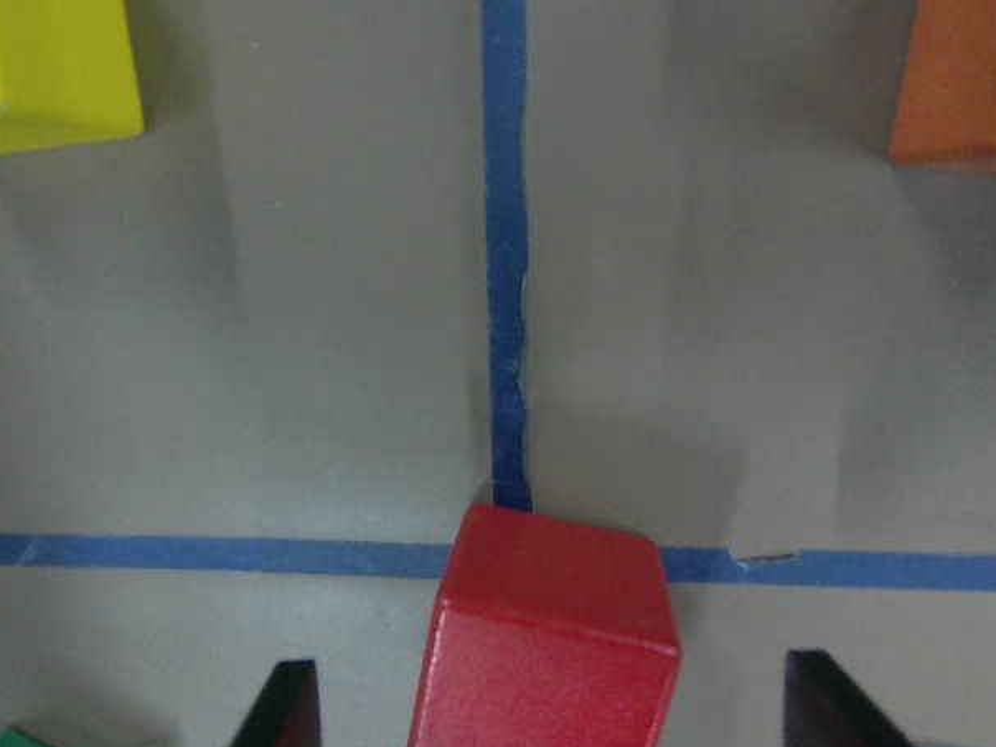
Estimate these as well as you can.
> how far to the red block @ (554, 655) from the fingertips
I estimate 1.2cm.
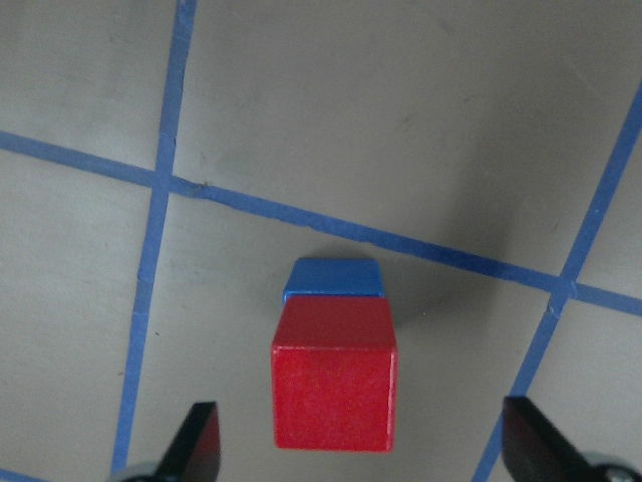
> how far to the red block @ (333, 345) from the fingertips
I estimate 2.9cm.
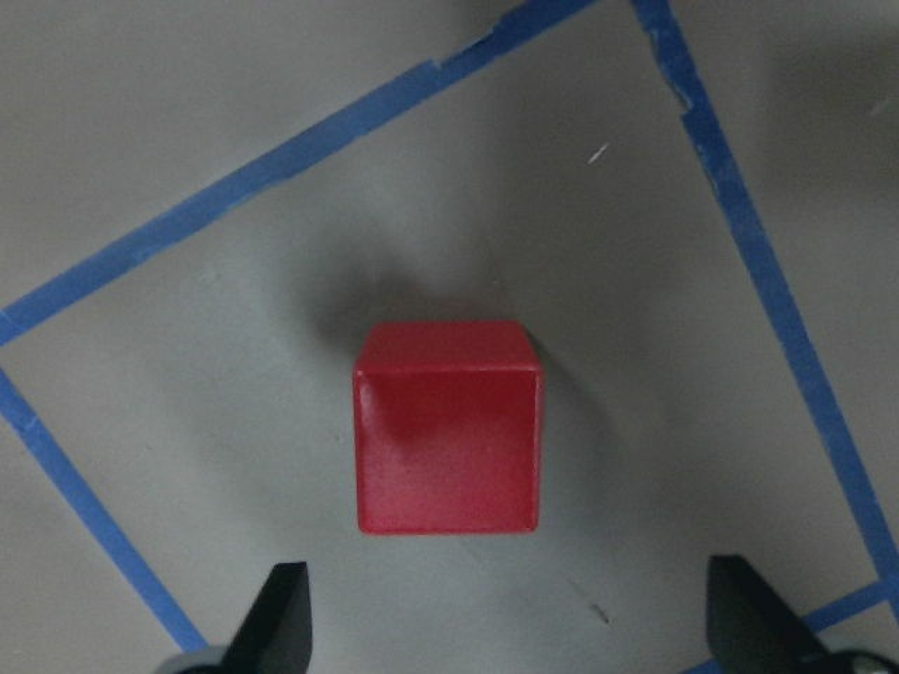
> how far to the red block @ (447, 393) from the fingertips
I estimate 4.6cm.
